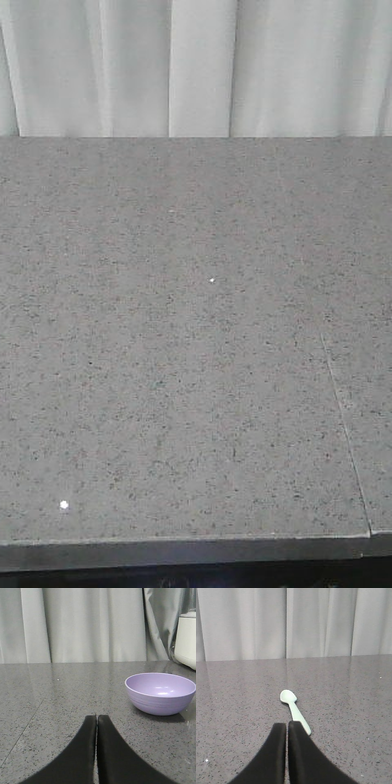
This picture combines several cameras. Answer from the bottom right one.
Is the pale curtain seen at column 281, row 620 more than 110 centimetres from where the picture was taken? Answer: no
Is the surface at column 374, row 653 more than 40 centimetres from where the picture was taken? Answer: yes
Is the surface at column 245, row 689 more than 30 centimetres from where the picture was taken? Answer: yes
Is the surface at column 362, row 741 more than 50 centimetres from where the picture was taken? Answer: no
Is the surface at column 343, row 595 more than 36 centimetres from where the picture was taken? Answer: yes
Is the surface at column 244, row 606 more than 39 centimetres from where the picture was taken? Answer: yes
